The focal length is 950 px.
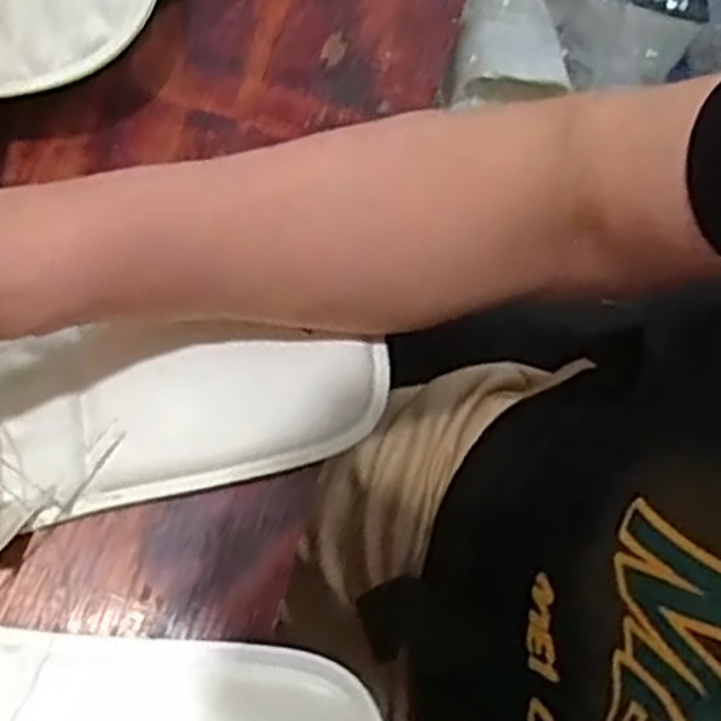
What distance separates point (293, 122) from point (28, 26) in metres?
0.109

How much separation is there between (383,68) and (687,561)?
0.742ft

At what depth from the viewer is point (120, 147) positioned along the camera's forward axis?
360 mm

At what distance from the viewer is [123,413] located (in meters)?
0.317

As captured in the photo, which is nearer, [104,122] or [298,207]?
[298,207]

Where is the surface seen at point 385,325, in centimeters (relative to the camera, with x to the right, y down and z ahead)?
(0.8, -1.3, 33.1)

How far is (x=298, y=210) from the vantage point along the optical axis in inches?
11.51

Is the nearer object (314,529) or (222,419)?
(222,419)

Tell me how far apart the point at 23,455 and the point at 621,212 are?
0.684 ft

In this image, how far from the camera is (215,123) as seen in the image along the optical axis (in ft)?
1.196

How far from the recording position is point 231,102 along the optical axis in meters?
0.370

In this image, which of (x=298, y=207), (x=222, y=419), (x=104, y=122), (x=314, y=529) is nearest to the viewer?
(x=298, y=207)

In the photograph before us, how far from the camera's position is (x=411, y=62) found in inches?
15.47

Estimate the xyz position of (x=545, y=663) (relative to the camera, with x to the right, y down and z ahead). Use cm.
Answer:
(5.7, 9.4, 32.3)

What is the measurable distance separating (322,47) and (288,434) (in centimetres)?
16.6

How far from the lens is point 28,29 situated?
1.047 feet

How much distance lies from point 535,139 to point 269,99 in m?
0.115

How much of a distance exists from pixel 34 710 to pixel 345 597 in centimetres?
22.2

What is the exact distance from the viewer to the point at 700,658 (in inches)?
10.17

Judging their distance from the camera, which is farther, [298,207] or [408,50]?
[408,50]

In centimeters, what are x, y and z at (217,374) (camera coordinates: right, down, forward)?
(-5.0, 0.4, 32.4)

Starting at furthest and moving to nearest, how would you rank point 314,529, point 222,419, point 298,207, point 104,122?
point 314,529 → point 104,122 → point 222,419 → point 298,207

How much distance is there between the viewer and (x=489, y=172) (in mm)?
315
